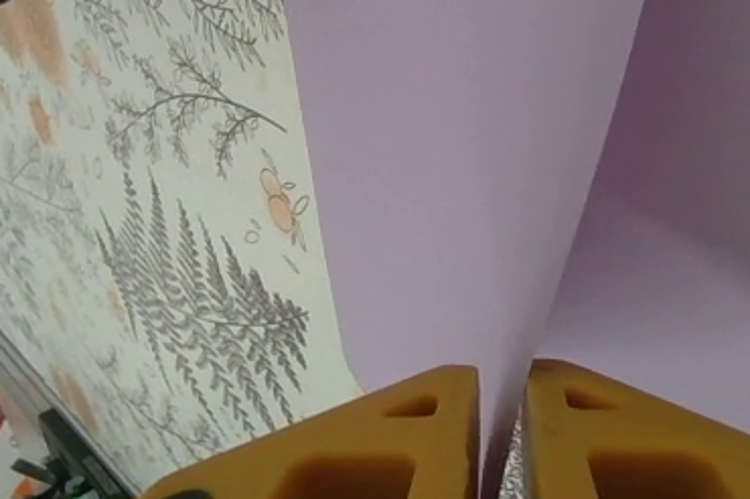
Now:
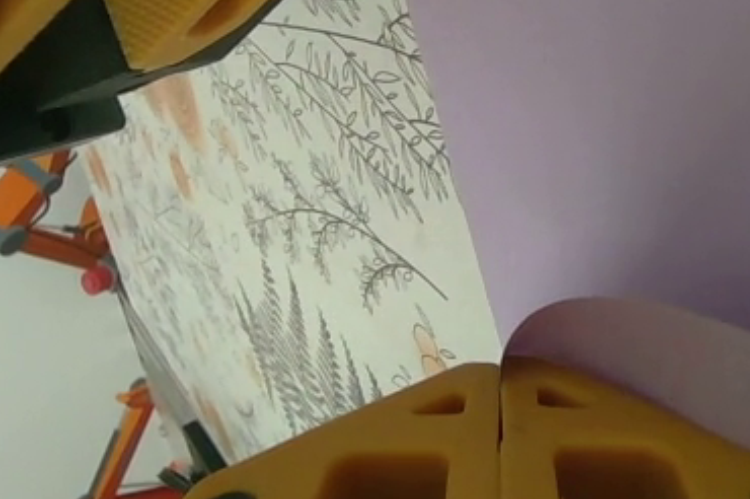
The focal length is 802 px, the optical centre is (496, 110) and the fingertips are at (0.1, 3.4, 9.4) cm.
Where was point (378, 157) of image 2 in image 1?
[226, 20]
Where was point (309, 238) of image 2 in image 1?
[168, 128]
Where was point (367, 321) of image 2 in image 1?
[222, 188]
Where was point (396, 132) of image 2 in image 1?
out of view
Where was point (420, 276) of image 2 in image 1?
[264, 120]
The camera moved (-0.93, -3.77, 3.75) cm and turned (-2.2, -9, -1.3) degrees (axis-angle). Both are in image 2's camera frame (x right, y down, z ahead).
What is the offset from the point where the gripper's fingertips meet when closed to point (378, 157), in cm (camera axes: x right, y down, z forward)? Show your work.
Match in image 1: (226, 20)
Lens distortion: small
With the camera's turn undone = (226, 20) rotated by (2.2, 9, 1.3) degrees = (362, -12)
Shift in y = -12 - 157 = -169 px
Pixels from centre = -12 - 110 = -122 px
Depth = (focal length * move down - pixels from centre * move ahead) / shift = (802 * (-3.77) - (-122) * 3.75) / (-169) = (-3023.54 - (-457.5)) / (-169) = -2566.04 / (-169) = 15.2 cm
Right of the camera = (x - centre x) * depth / focal length = (378 - 496) * 15.2 / 802 = -2.2 cm
Down from the camera = (y - centre y) * depth / focal length = (157 - 110) * 15.2 / 802 = 0.9 cm
From the fingertips = (right, down, depth) - fingertips = (-2.2, 0.9, 15.2) - (0.1, 3.4, 9.4) = (-2.3, -2.5, 5.8) cm
Between the fingers? no
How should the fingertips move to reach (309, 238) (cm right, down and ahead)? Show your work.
Match in image 1: (168, 128)
Lens distortion: small
With the camera's turn undone = (168, 128) rotated by (2.2, 9, 1.3) degrees = (307, 91)
Shift in y = 91 - 238 = -147 px
Pixels from centre = 91 - 110 = -19 px
Depth = (focal length * move down - pixels from centre * move ahead) / shift = (802 * (-3.77) - (-19) * 3.75) / (-147) = (-3023.54 - (-71.25)) / (-147) = -2952.29 / (-147) = 20.1 cm
Right of the camera = (x - centre x) * depth / focal length = (309 - 496) * 20.1 / 802 = -4.7 cm
Down from the camera = (y - centre y) * depth / focal length = (238 - 110) * 20.1 / 802 = 3.2 cm
From the fingertips = (right, down, depth) - fingertips = (-4.7, 3.2, 20.1) - (0.1, 3.4, 9.4) = (-4.8, -0.2, 10.7) cm
Between the fingers? no
